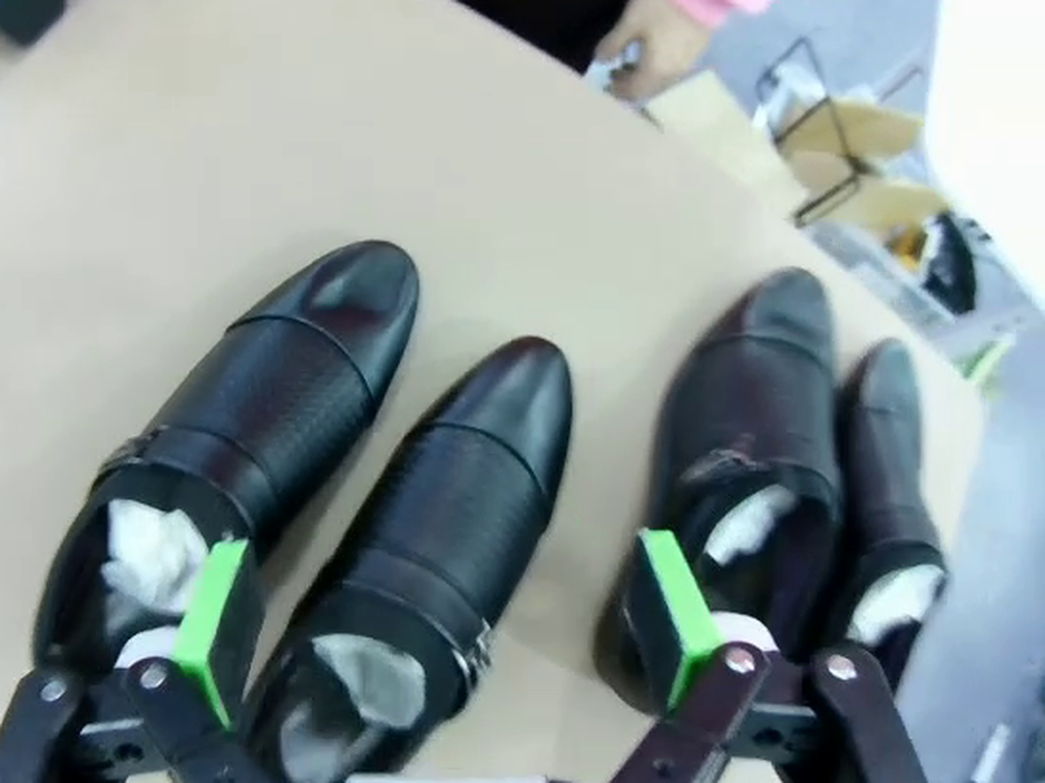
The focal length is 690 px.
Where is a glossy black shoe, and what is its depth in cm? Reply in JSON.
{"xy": [381, 655], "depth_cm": 26.3}
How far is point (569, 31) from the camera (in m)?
0.636
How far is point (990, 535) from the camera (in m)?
1.400
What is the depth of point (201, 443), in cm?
26.6
